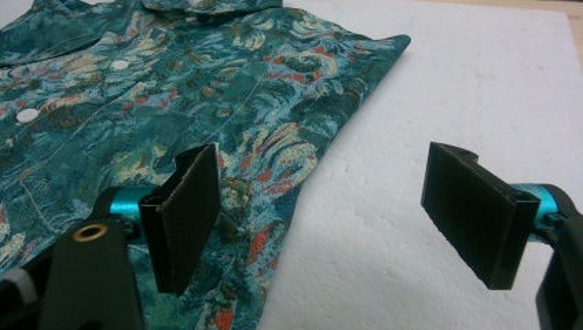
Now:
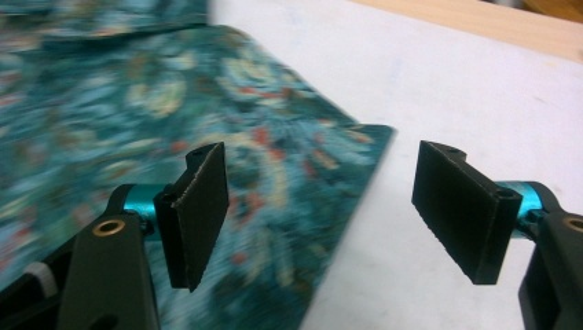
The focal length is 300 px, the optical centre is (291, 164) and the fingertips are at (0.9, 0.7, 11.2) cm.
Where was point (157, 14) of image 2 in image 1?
[247, 3]
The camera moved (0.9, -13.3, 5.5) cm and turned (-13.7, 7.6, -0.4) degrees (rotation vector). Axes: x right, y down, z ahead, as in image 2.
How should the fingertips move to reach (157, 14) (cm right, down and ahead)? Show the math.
Match in image 1: (247, 3)
Lens distortion: small
Corrected for the turn = (247, 3) rotated by (13.7, -7.6, 0.4) degrees = (194, -114)
Parallax in y = -114 - 14 = -128 px
Pixels from centre = -114 - 164 = -278 px
Depth = (focal length × move down - pixels from centre × move ahead) / parallax = (300 × (-13.3) - (-278) × 5.5) / (-128) = (-3990 - (-1529)) / (-128) = -2461 / (-128) = 19.2 cm
Right of the camera = (x - centre x) × depth / focal length = (157 - 291) × 19.2 / 300 = -8.6 cm
Down from the camera = (y - centre y) × depth / focal length = (14 - 164) × 19.2 / 300 = -9.6 cm
From the fingertips = (right, down, depth) - fingertips = (-8.6, -9.6, 19.2) - (0.9, 0.7, 11.2) = (-9.5, -10.3, 8.0) cm
Would closing now pinch that exact spot? no
